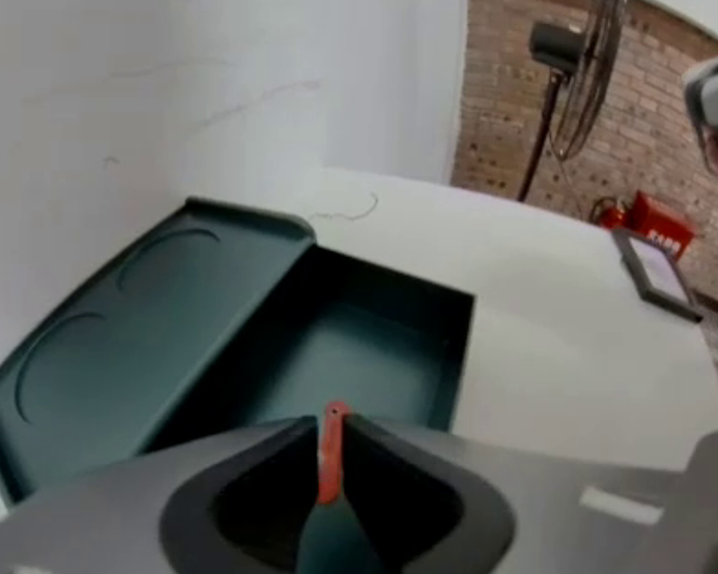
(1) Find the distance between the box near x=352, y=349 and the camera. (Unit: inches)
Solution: 8 inches
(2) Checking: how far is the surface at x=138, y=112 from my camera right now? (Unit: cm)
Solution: 15 centimetres
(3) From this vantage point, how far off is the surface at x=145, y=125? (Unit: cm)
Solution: 16 centimetres
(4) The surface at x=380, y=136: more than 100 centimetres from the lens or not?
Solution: no
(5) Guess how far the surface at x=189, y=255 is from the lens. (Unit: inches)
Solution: 7 inches
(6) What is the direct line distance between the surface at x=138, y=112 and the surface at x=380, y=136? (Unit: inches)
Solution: 27 inches
